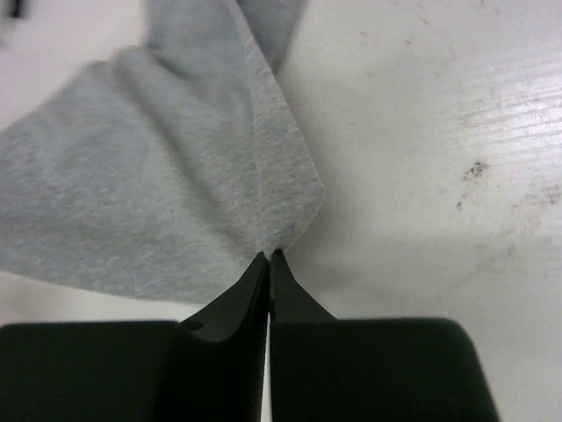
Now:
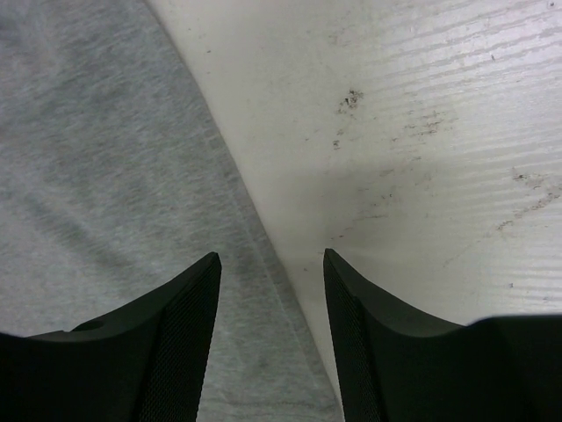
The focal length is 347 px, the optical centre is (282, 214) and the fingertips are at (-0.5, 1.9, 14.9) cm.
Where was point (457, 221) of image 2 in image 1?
out of view
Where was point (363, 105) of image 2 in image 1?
[487, 174]
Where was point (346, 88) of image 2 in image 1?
[472, 160]
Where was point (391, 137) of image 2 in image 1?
[512, 203]
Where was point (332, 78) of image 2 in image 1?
[460, 151]
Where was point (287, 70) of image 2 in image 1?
[419, 142]
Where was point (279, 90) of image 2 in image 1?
[411, 157]
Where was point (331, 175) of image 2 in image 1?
[452, 230]
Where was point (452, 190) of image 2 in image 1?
out of view
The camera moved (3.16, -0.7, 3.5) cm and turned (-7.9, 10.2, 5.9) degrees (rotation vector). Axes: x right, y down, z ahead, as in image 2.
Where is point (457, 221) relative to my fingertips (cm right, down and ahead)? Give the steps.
Same point in image 1: out of view, so can't triangulate
Depth ≈ 13.3 cm
Right of the camera = (x − centre x) × depth ÷ focal length = (457 − 282) × 13.3 ÷ 347 = 6.7 cm
Down from the camera = (y − centre y) × depth ÷ focal length = (221 − 214) × 13.3 ÷ 347 = 0.3 cm
From the fingertips = (right, down, depth) − fingertips = (6.7, 0.3, 13.3) − (-0.5, 1.9, 14.9) = (7.2, -1.6, -1.6) cm
Between the fingers? no
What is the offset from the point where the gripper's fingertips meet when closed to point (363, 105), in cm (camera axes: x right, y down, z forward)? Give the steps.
Same point in image 1: (487, 174)
Lens distortion: small
Without the rotation = (487, 174) rotated by (7.9, -10.2, -5.9) degrees = (408, 113)
Shift in x = 408 − 363 = 45 px
Pixels from centre = 408 − 282 = 126 px
Depth = (focal length × move right − pixels from centre × move ahead) ÷ shift = (347 × 3.16 − 126 × 3.5) ÷ 45 = (1096.52 − 441) ÷ 45 = 655.52 ÷ 45 = 14.6 cm
Right of the camera = (x − centre x) × depth ÷ focal length = (363 − 282) × 14.6 ÷ 347 = 3.4 cm
Down from the camera = (y − centre y) × depth ÷ focal length = (105 − 214) × 14.6 ÷ 347 = -4.6 cm
From the fingertips = (right, down, depth) − fingertips = (3.4, -4.6, 14.6) − (-0.5, 1.9, 14.9) = (3.9, -6.5, -0.3) cm
Between the fingers? no
